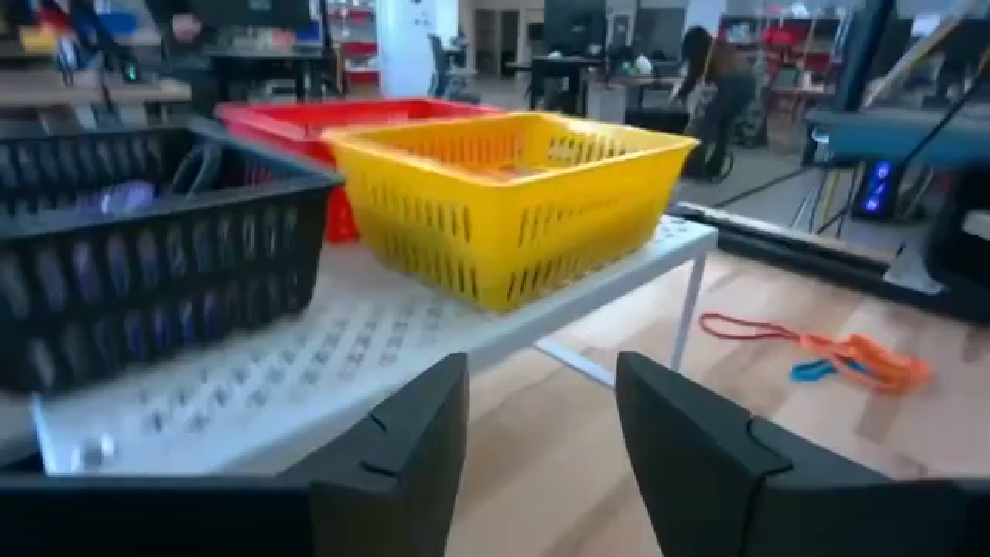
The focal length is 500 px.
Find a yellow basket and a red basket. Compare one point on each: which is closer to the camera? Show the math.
Yellow basket: pixel (506, 200), depth: about 16.3 cm
Red basket: pixel (263, 121), depth: about 28.6 cm
Compare the depths: 16.3 < 28.6
Closer to the camera: yellow basket
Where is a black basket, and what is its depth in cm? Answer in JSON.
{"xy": [132, 287], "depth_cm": 14.2}
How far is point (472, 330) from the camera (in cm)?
18.6
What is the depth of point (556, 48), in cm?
448.7
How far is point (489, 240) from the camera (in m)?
0.17
